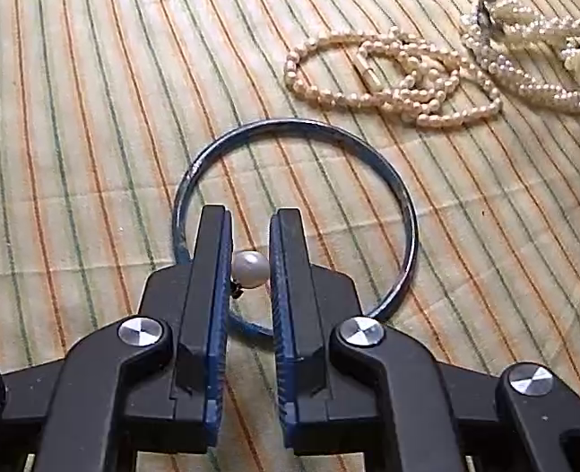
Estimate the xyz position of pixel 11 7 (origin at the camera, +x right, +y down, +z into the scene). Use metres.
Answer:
(-0.103, -0.080, 0.172)

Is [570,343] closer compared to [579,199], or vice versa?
[570,343]

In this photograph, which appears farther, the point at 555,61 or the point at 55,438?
the point at 555,61

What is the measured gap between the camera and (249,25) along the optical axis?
19.0 centimetres

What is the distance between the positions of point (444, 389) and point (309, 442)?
0.021 m

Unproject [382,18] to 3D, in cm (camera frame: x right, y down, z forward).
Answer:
(3.7, -8.3, 20.3)

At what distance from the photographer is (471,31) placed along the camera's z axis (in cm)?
20.5

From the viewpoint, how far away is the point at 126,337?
83 millimetres

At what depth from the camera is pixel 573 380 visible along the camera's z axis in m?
0.147

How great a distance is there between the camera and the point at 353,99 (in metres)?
0.178

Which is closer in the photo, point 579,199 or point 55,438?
point 55,438

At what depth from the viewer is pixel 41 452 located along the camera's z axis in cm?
6.1

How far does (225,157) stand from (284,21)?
6.5 centimetres

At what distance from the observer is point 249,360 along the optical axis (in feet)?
0.455

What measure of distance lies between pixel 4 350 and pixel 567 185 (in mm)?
182

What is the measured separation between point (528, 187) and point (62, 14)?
17.6cm

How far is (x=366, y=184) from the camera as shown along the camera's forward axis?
0.167m
